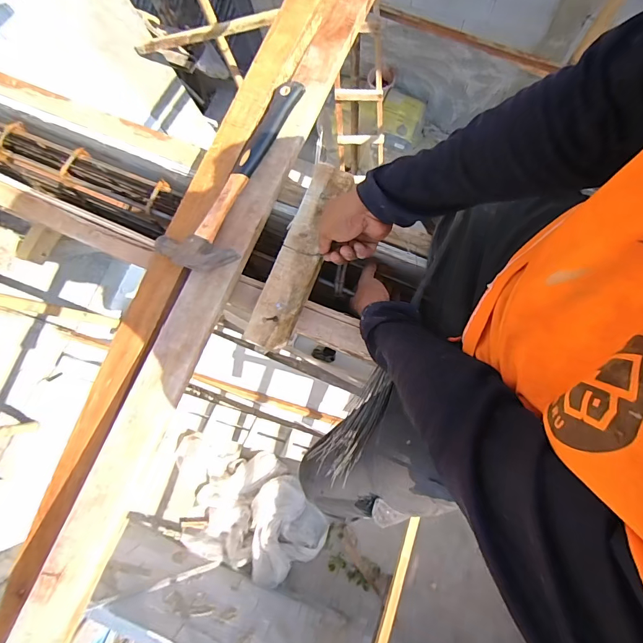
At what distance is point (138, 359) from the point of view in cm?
59.2

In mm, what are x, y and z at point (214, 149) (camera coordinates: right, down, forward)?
(-163, -268, 587)

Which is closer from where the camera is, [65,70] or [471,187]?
[471,187]

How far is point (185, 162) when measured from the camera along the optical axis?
0.652 meters

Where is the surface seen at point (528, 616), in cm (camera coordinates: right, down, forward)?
(11.8, 16.6, 21.8)

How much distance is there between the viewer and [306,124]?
59.8 cm

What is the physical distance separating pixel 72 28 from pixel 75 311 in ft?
4.958

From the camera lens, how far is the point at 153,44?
1.999 metres

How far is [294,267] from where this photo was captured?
0.565m

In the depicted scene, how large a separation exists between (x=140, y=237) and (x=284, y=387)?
198.7 cm

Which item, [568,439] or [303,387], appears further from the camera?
[303,387]

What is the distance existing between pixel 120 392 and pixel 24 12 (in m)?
1.935

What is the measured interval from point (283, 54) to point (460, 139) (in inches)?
15.33

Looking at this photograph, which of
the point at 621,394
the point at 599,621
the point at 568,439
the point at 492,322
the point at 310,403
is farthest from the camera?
the point at 310,403

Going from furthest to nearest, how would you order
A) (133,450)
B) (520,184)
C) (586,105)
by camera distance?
(133,450) → (520,184) → (586,105)

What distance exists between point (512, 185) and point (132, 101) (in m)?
2.482

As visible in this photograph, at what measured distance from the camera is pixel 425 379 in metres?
0.369

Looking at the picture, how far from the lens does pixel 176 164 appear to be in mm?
642

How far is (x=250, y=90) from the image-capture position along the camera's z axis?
58.7 centimetres

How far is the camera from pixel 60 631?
517 mm

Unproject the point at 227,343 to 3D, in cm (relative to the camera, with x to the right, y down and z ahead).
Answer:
(-61.6, 13.3, 264.3)

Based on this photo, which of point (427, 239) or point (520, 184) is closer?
point (520, 184)

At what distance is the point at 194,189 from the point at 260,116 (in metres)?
0.155
